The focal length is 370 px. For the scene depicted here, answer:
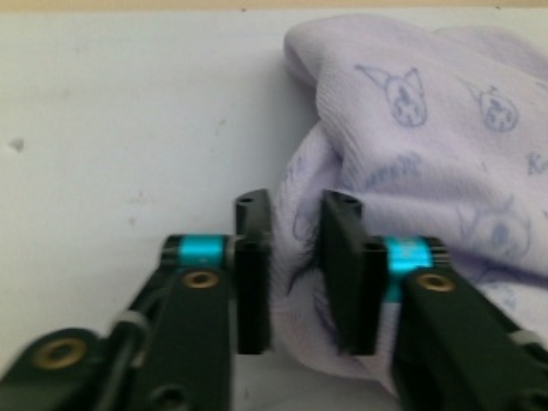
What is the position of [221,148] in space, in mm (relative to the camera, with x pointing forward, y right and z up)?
(163, -23, 25)

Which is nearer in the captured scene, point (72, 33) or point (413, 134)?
point (413, 134)

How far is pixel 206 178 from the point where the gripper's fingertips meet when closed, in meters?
0.054

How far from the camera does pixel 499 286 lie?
0.113 meters

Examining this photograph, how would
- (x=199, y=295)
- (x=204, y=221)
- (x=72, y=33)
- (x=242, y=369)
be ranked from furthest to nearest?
(x=72, y=33), (x=204, y=221), (x=242, y=369), (x=199, y=295)

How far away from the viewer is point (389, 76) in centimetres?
13.9

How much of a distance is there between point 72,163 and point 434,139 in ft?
0.450

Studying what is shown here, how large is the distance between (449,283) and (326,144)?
2.33 inches

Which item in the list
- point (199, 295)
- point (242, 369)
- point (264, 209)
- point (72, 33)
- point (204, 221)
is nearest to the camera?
point (199, 295)

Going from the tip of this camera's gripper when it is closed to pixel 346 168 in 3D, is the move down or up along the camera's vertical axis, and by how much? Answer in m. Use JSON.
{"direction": "up", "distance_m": 0.018}

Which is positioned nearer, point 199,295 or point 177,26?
point 199,295

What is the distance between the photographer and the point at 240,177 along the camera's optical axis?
156 millimetres

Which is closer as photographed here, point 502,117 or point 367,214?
point 367,214

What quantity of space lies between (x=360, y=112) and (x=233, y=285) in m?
0.074

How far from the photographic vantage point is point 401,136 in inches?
4.92

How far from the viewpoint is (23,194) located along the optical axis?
0.438 ft

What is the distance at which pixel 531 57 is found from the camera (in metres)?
0.187

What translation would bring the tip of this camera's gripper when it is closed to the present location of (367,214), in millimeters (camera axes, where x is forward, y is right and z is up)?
(-6, 22, 5)

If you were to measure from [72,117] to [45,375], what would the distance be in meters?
0.136

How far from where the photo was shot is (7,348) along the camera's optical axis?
10.6 centimetres

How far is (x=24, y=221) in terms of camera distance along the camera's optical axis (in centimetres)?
12.8

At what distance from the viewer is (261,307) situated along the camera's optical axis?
7.9cm

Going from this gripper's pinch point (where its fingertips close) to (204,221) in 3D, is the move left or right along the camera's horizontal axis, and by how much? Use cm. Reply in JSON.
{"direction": "left", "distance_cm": 3.2}

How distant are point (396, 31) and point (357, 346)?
15.2 cm

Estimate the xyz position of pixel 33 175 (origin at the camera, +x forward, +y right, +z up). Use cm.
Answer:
(13.9, -9.3, 1.2)

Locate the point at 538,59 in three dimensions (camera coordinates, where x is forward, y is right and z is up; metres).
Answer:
(0.187, 0.130, 0.072)

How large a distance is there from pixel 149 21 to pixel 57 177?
0.113 metres
